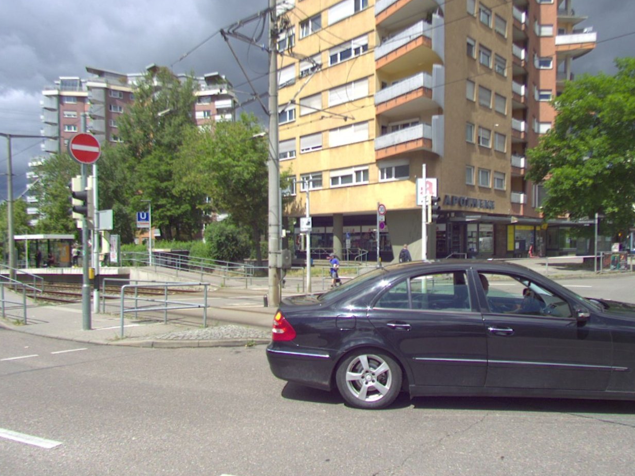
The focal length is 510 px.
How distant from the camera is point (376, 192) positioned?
1288 inches

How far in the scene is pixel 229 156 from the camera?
36692 mm

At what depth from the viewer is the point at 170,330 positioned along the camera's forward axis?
10161 mm

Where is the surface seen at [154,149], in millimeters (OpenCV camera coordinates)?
(-21727, -11541, 69335)

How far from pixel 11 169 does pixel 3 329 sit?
2747 cm

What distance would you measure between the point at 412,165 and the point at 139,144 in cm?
4864

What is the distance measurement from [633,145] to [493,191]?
13154 mm

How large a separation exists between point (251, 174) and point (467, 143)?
15000 millimetres

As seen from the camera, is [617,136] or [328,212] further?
[328,212]

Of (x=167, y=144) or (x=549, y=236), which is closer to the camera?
(x=549, y=236)

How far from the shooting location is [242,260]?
43.8 meters

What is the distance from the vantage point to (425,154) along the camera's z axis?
3015cm

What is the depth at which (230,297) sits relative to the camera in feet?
61.2

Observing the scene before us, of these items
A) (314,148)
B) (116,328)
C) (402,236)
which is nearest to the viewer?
(116,328)

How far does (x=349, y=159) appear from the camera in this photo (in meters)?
34.6

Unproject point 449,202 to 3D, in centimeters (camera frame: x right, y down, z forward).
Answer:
(836, -220, 3219)

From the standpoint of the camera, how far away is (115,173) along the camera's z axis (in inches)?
2655

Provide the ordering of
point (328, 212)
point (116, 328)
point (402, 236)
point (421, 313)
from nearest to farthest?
point (421, 313) → point (116, 328) → point (402, 236) → point (328, 212)

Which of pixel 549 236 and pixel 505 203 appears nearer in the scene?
pixel 505 203

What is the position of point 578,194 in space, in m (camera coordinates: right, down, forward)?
(13.26, -2.12, 25.78)

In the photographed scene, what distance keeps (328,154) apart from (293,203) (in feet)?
16.3

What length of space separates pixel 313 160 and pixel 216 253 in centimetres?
1259

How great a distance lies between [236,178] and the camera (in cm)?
3319
